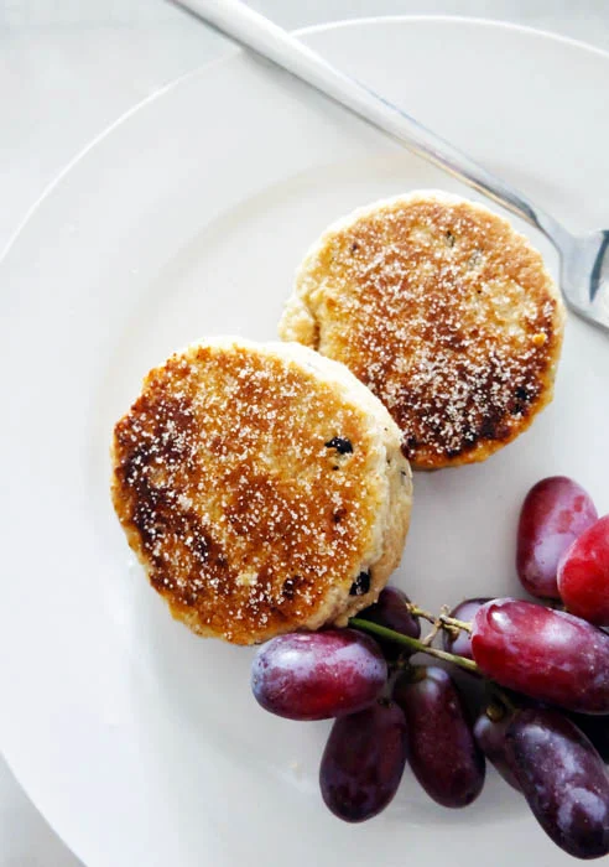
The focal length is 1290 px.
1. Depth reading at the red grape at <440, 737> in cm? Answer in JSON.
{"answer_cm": 26.4}
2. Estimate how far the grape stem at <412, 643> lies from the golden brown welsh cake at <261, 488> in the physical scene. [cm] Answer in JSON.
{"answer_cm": 4.6}
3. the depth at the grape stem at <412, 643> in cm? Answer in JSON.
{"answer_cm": 25.9}
